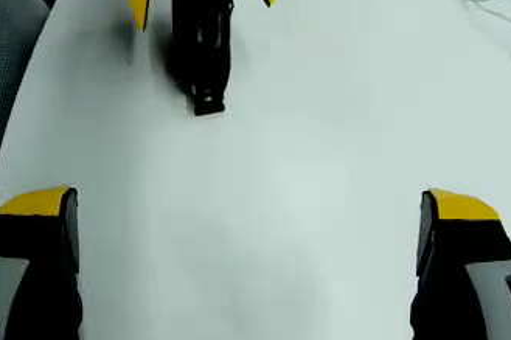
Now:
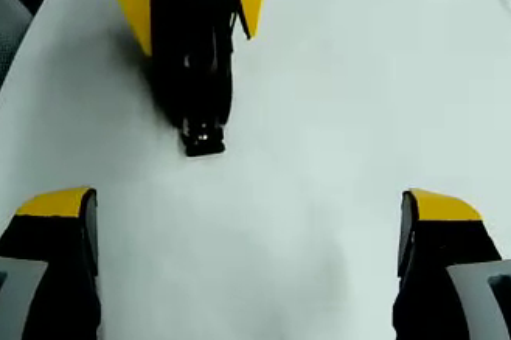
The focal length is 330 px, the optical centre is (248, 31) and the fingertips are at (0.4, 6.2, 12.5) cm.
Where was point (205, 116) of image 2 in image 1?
[208, 84]
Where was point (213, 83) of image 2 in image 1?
[217, 56]
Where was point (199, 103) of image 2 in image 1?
[204, 74]
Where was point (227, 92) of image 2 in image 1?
[226, 66]
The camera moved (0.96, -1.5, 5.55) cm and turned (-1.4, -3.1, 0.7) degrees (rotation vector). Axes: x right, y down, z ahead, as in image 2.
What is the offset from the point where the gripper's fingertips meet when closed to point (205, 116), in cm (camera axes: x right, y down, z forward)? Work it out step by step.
In image 1: (208, 84)
Lens distortion: small
Corrected for the turn = (208, 84) rotated by (1.4, 3.1, -0.7) degrees = (227, 76)
Disparity in y = 76 − 116 = -40 px
Pixels from centre = 76 − 31 = 45 px
Depth = (focal length × move down − pixels from centre × move ahead) ÷ disparity = (330 × (-1.5) − 45 × 5.55) ÷ (-40) = (-495 − 249.75) ÷ (-40) = -744.75 ÷ (-40) = 18.6 cm
Right of the camera = (x − centre x) × depth ÷ focal length = (205 − 248) × 18.6 ÷ 330 = -2.4 cm
Down from the camera = (y − centre y) × depth ÷ focal length = (116 − 31) × 18.6 ÷ 330 = 4.8 cm
From the fingertips = (right, down, depth) − fingertips = (-2.4, 4.8, 18.6) − (0.4, 6.2, 12.5) = (-2.8, -1.4, 6.1) cm
Between the fingers? no
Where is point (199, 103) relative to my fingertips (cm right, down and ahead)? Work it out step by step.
In image 1: (204, 74)
Lens distortion: small
Corrected for the turn = (204, 74) rotated by (1.4, 3.1, -0.7) degrees = (223, 66)
Disparity in y = 66 − 103 = -37 px
Pixels from centre = 66 − 31 = 35 px
Depth = (focal length × move down − pixels from centre × move ahead) ÷ disparity = (330 × (-1.5) − 35 × 5.55) ÷ (-37) = (-495 − 194.25) ÷ (-37) = -689.25 ÷ (-37) = 18.6 cm
Right of the camera = (x − centre x) × depth ÷ focal length = (199 − 248) × 18.6 ÷ 330 = -2.8 cm
Down from the camera = (y − centre y) × depth ÷ focal length = (103 − 31) × 18.6 ÷ 330 = 4.1 cm
From the fingertips = (right, down, depth) − fingertips = (-2.8, 4.1, 18.6) − (0.4, 6.2, 12.5) = (-3.2, -2.1, 6.1) cm
Between the fingers? no
